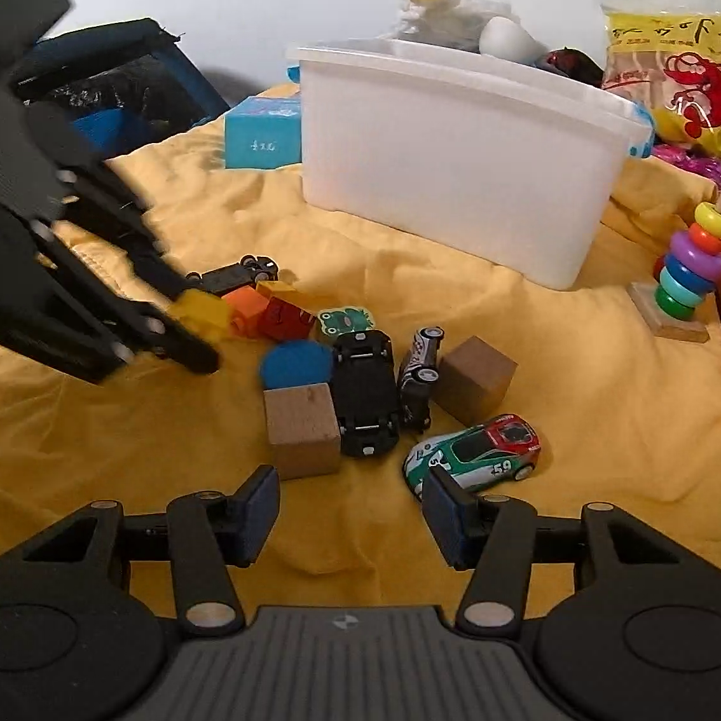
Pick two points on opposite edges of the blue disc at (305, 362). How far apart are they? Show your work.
Real size ≈ 3.6 cm
Edge pixels: (259, 368), (333, 359)
Size in pixels = sqrt((333 - 259)^2 + (368 - 359)^2) = 75 px
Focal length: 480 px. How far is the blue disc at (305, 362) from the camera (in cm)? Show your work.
Depth = focal length * real size / size in pixels = 480 * 3.6 / 75 = 23.0 cm
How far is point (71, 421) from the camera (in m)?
0.196
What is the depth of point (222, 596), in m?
0.059
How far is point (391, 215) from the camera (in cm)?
34.0
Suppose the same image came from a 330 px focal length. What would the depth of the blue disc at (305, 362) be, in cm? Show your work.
Depth = focal length * real size / size in pixels = 330 * 3.6 / 75 = 15.8 cm
